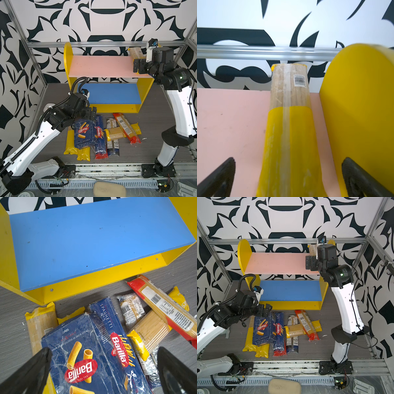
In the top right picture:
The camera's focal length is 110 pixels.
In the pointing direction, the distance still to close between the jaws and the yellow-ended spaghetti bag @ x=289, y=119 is 7 cm.
